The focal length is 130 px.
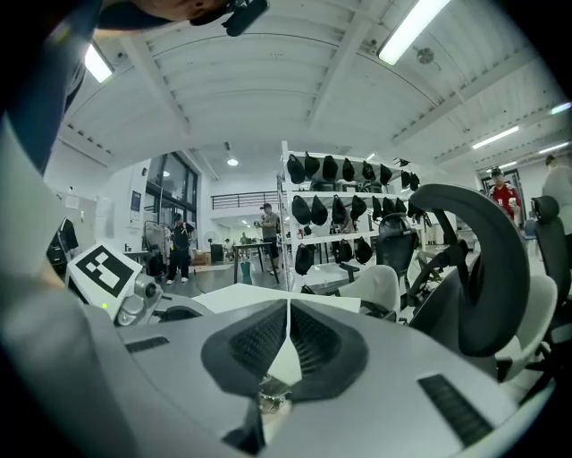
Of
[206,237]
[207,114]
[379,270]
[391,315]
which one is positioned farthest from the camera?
[206,237]

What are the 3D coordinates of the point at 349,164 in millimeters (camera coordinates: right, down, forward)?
(624, -684, 1242)

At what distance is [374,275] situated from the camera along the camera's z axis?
87.7cm

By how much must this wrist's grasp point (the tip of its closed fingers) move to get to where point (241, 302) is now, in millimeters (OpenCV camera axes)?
(-235, 322, 524)

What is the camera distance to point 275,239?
3.054m

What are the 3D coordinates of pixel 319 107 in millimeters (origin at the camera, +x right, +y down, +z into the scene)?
(413, -1630, 1404)

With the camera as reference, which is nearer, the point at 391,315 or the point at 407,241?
the point at 391,315

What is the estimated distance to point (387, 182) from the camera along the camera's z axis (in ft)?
4.459

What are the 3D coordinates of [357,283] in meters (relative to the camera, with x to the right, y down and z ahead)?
(0.539, 0.414, 0.955)

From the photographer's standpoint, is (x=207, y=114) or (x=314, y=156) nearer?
(x=314, y=156)

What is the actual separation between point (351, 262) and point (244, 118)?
2.457 m

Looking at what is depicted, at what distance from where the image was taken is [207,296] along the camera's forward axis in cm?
70.1

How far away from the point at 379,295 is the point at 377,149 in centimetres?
289.3

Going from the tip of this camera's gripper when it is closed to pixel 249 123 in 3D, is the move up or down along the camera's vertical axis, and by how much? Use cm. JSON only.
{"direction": "up", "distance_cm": 168.9}

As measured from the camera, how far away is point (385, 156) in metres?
2.250

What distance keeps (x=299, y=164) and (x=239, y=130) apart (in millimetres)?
1395

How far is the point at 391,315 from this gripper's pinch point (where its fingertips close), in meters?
0.778

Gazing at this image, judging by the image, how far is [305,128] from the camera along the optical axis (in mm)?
1901

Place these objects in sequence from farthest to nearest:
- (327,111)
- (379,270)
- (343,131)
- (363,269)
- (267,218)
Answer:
(267,218)
(343,131)
(327,111)
(363,269)
(379,270)

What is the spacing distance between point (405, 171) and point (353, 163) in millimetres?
902

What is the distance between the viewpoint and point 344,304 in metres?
0.493

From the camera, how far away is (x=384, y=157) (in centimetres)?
225.7

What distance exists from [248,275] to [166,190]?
3.983 metres

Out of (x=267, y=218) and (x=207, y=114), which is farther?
(x=267, y=218)

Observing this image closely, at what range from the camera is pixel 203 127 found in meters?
1.568

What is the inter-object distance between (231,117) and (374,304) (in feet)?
9.080

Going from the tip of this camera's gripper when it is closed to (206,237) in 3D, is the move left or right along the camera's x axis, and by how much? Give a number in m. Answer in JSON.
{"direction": "left", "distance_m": 3.528}
